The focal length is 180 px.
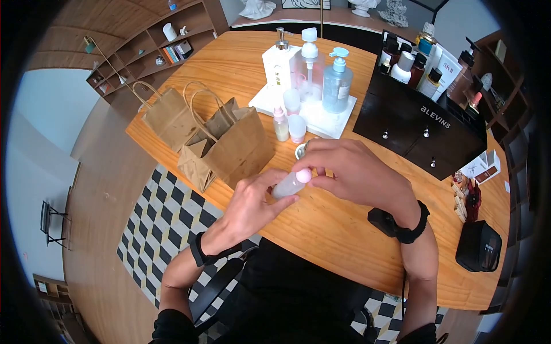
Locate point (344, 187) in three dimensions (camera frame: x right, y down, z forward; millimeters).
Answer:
(85, 19, 198)

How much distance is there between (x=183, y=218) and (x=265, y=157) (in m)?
1.089

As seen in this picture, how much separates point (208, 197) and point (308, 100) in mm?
352

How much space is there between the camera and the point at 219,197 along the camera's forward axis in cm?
37.7

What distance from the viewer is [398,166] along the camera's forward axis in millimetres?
343

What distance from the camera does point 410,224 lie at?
6.78 inches

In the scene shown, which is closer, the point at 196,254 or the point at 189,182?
the point at 196,254

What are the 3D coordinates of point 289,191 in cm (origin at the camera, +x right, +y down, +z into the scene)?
(2.7, 3.2, 28.3)

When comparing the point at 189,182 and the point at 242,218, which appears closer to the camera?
the point at 242,218

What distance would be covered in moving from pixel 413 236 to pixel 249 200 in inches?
9.82

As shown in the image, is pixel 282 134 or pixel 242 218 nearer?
pixel 242 218

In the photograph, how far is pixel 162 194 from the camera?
126.6 centimetres

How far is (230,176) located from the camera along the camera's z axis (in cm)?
31.4

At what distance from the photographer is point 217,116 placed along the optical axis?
0.934 feet

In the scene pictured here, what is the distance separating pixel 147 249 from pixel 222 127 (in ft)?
4.817

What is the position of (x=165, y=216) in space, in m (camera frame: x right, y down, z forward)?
(-0.866, 0.362, 1.185)

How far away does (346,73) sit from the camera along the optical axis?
31.8 centimetres

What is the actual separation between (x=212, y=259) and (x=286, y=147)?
29.1 cm

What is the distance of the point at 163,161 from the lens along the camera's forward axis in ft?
1.512

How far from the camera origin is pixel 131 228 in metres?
1.178

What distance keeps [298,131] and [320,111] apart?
102 mm
